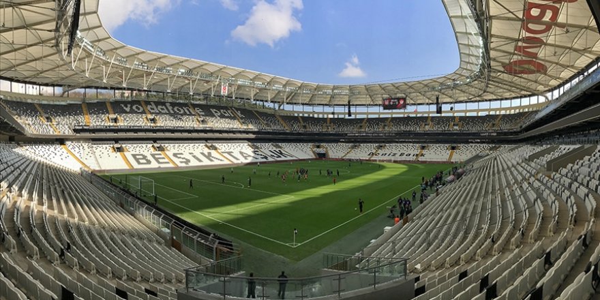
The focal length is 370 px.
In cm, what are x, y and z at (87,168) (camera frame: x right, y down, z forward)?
(-2460, 209, 4328)

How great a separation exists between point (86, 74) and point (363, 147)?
52.2 m

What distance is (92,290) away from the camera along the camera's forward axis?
6.73 meters

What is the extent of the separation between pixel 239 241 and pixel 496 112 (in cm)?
7017

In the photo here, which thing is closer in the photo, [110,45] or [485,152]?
[110,45]

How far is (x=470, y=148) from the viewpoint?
67812 mm

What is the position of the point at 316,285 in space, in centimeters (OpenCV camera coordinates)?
(32, 267, 736)

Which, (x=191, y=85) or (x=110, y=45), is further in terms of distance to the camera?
(x=191, y=85)

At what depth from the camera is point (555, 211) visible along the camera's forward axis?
11305 millimetres

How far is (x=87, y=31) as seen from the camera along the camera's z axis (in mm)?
32031

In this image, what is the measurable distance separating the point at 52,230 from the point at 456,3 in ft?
89.5

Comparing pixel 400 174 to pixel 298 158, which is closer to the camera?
pixel 400 174

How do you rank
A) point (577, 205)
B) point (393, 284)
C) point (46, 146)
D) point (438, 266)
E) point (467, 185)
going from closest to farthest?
point (393, 284)
point (438, 266)
point (577, 205)
point (467, 185)
point (46, 146)

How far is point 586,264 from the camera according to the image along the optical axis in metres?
6.64

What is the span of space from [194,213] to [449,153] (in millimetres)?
56039

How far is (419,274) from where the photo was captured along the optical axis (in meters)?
9.09

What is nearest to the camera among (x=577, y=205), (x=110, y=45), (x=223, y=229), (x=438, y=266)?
(x=438, y=266)

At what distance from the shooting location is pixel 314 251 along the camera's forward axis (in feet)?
50.8

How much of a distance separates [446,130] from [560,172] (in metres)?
56.2

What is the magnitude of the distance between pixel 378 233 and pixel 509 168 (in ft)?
49.1

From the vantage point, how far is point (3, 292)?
5.47m

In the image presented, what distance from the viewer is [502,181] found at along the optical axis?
21516 millimetres

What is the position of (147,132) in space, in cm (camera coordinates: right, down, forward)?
(-2332, -266, 5719)
